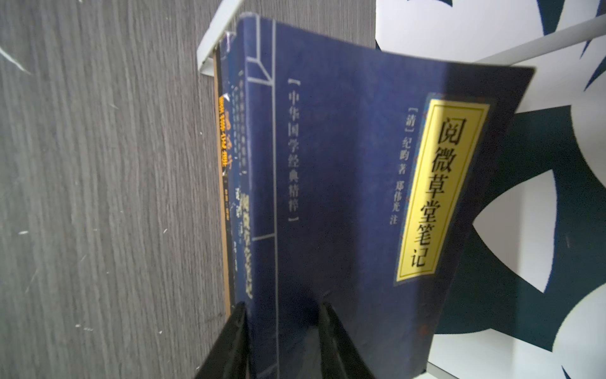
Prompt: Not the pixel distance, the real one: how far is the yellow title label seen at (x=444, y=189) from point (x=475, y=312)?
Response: 25.6 cm

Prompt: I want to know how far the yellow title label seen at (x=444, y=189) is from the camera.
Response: 11.1 cm

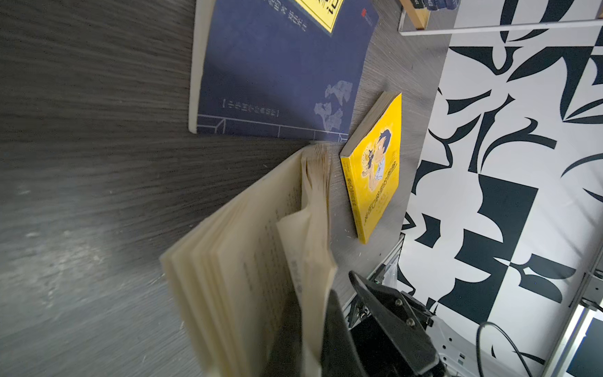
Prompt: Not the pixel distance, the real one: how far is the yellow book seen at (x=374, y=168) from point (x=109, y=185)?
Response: 32.0 cm

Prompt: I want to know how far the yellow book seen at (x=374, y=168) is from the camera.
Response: 35.6 cm

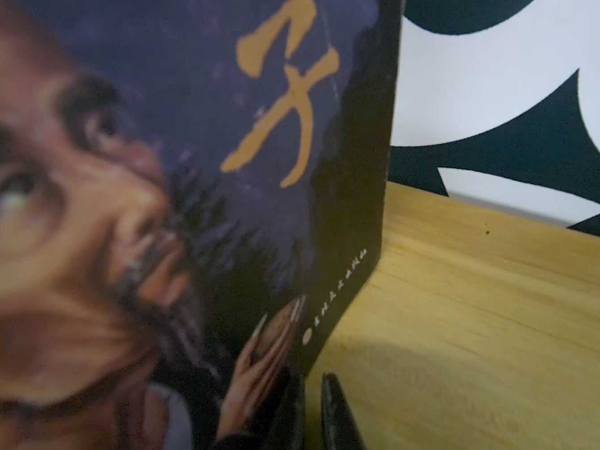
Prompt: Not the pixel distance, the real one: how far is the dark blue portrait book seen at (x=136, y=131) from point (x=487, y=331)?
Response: 12.7 cm

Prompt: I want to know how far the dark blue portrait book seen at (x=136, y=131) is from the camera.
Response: 4.3 cm

